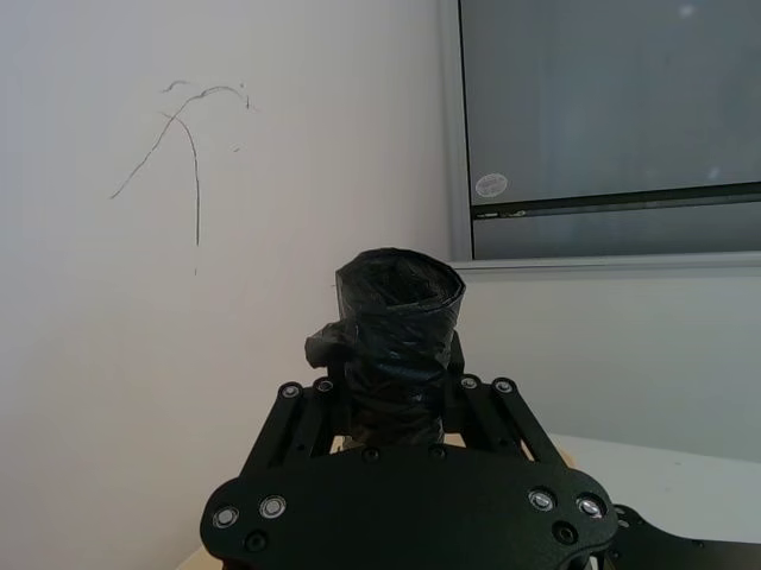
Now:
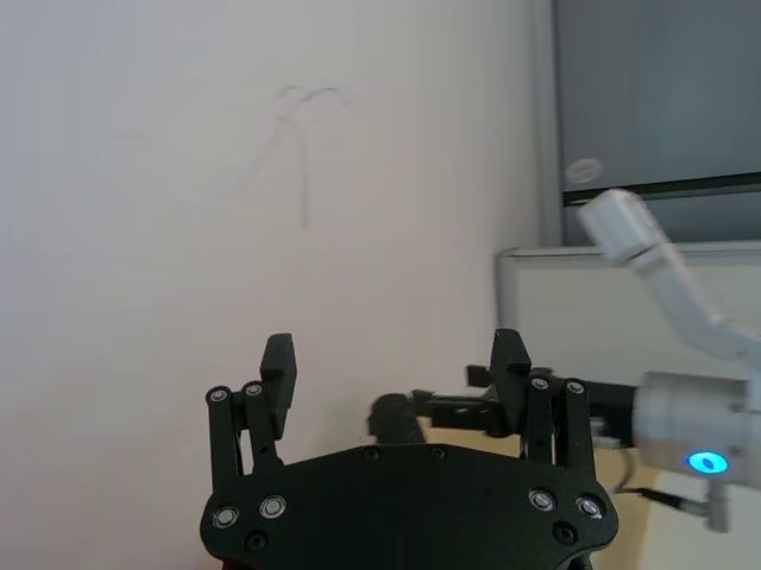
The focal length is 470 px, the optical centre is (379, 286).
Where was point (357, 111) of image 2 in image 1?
[259, 114]
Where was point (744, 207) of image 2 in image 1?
[632, 222]
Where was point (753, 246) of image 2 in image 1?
[643, 260]
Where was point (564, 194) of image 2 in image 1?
[473, 207]
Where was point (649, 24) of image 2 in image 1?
[547, 49]
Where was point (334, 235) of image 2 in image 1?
[234, 251]
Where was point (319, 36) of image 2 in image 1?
[213, 28]
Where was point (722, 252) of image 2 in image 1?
[617, 265]
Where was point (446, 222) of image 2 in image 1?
[358, 235]
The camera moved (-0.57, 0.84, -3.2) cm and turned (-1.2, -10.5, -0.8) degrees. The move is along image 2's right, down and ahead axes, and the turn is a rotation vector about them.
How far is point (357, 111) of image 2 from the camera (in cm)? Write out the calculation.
In image 1: (259, 114)
Lens distortion: small
Corrected for the turn = (259, 114) rotated by (1.2, 10.5, 0.8) degrees = (349, 107)
Shift in x = 349 - 357 = -8 px, too small to triangulate
Depth ≈ 45.1 cm
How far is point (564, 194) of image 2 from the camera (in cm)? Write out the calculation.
In image 1: (473, 207)
Lens distortion: small
Corrected for the turn = (473, 207) rotated by (1.2, 10.5, 0.8) degrees = (569, 194)
Shift in x = 569 - 564 = 5 px, too small to triangulate
Depth ≈ 91.6 cm
